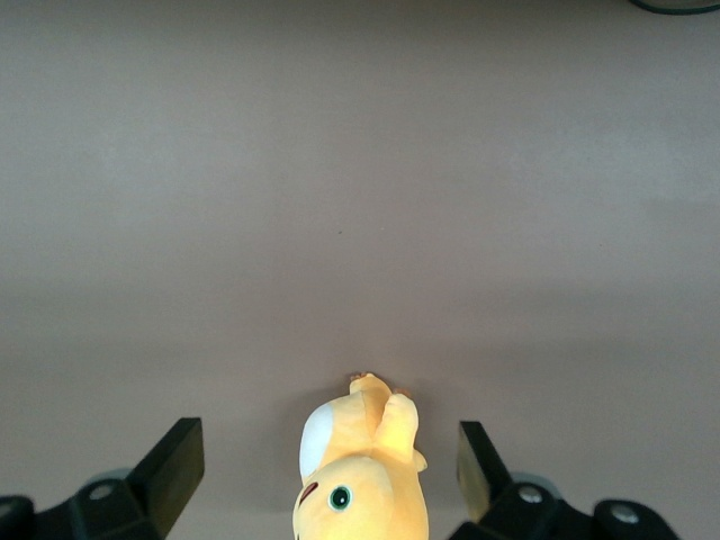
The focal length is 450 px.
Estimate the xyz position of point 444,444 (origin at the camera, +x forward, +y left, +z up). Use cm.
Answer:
(57.3, -10.0, -22.9)

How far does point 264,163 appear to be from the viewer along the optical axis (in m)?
0.529

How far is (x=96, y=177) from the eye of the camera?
0.538 meters

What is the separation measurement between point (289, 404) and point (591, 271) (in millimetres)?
404

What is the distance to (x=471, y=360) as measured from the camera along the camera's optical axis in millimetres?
551

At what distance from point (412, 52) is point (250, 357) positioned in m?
0.412

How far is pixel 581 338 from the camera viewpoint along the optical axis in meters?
0.548

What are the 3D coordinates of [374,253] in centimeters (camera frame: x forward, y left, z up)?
(53.8, -0.9, 1.6)

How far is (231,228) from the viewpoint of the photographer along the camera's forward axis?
1.768 ft

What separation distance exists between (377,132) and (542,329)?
0.311 metres

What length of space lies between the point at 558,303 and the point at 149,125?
0.533 meters

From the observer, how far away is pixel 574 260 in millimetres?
537

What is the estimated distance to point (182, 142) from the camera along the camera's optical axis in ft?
1.737

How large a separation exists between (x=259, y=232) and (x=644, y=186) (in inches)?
18.08

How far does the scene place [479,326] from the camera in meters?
0.546

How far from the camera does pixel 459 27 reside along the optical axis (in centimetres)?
51.1

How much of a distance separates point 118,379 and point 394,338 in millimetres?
351

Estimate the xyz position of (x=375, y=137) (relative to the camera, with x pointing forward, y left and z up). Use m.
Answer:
(0.524, -0.010, 0.152)
